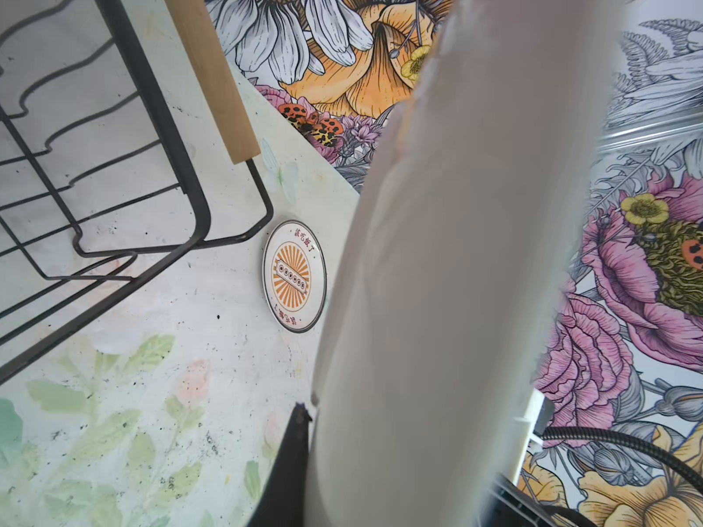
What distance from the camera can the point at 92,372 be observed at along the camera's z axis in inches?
9.38

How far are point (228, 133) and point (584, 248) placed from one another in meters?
0.717

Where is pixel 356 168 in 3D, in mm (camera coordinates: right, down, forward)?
(7, -225, 743)

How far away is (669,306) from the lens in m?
0.579

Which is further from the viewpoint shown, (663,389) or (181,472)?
(663,389)

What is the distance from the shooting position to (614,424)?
581 millimetres

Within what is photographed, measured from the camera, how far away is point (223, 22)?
376 mm

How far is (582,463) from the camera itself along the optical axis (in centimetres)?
58.8

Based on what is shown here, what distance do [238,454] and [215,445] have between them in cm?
4.3

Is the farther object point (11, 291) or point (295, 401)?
point (295, 401)

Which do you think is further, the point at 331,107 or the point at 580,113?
the point at 331,107

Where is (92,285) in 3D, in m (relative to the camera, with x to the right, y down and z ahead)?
(-0.233, 0.019, 0.242)

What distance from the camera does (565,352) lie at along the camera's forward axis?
626 millimetres

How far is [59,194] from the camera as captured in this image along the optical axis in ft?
0.740

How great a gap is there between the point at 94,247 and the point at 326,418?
286mm

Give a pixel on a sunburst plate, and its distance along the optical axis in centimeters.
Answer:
[295,276], 51.0 centimeters

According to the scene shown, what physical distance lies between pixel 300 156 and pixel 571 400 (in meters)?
0.668

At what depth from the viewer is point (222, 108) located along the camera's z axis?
152 millimetres
